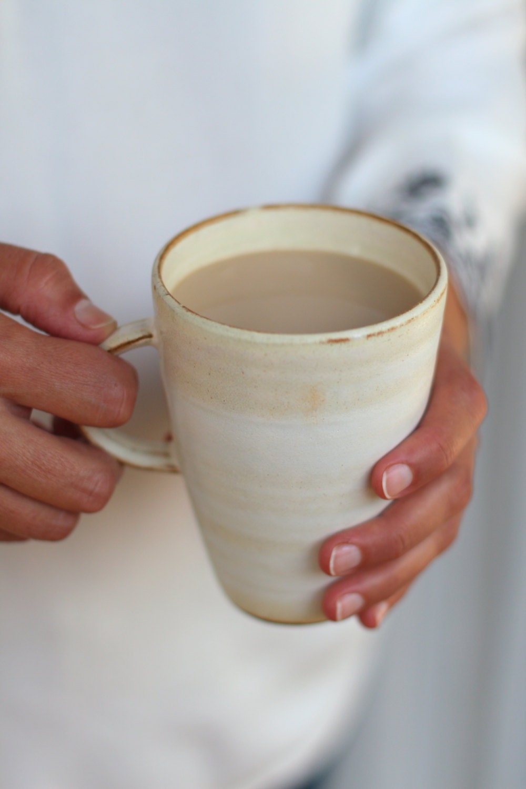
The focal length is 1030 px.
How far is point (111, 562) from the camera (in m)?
0.456
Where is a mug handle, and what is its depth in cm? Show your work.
Pixel: (117, 436)
Edge pixels: (126, 324), (135, 466)
Apparent span = √((135 - 126)² + (466 - 324)²) = 142 px
Physical span ≈ 4.9 cm
Depth = focal length · physical span / apparent span = 1030 · 4.9 / 142 = 35.5 cm
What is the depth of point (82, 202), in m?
0.409
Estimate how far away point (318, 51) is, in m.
0.456
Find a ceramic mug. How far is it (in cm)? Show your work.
Pixel: (284, 404)
Edge pixels: (244, 609), (322, 208)
Apparent span = √((322 - 244)² + (609 - 208)²) = 409 px
Physical span ≈ 12.6 cm
Depth = focal length · physical span / apparent span = 1030 · 12.6 / 409 = 31.7 cm
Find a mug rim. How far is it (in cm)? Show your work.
Pixel: (303, 337)
Edge pixels: (152, 279), (445, 285)
Apparent span = √((445 - 152)² + (285 - 279)²) = 293 px
Physical span ≈ 8.5 cm
Depth = focal length · physical span / apparent span = 1030 · 8.5 / 293 = 29.9 cm
